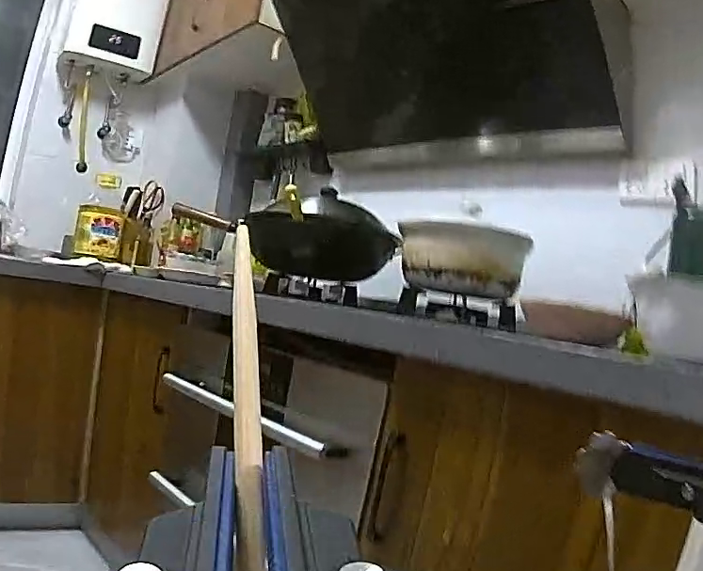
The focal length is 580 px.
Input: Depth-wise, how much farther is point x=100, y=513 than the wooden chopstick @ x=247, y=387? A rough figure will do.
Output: The depth gap between the wooden chopstick @ x=247, y=387 and the farther point x=100, y=513 is 1.23 metres.
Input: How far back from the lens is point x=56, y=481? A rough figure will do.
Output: The distance between the lens and point x=56, y=481 is 1.43 metres.
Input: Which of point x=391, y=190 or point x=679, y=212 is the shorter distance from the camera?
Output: Of point x=391, y=190 and point x=679, y=212, the shallower in depth is point x=679, y=212.
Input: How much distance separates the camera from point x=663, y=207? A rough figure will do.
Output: Judging by eye, point x=663, y=207 is 1.02 metres from the camera.
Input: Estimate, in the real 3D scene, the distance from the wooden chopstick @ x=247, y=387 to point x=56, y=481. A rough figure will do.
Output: Point x=56, y=481 lies at a distance from the wooden chopstick @ x=247, y=387 of about 1.60 metres.
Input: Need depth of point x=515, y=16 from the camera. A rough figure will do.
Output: The z-distance from the camera to point x=515, y=16 is 1.06 metres.
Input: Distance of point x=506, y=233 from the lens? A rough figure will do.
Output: Seen from the camera, point x=506, y=233 lies at a depth of 0.94 metres.
